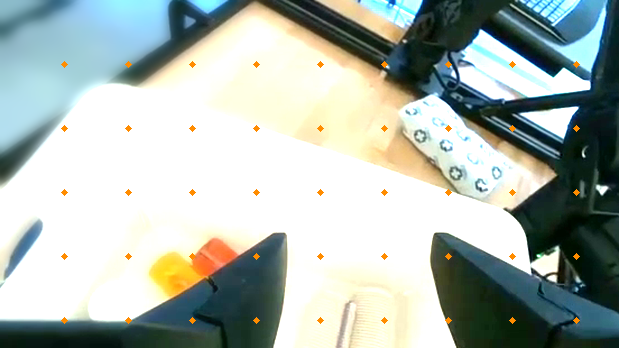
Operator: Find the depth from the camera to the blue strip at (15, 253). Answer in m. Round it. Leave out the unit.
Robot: 0.23
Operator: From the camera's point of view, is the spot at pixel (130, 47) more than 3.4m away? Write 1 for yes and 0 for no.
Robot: 0
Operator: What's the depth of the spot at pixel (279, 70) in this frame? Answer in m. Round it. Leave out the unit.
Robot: 0.66
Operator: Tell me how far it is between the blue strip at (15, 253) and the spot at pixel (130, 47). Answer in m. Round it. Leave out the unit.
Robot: 1.78
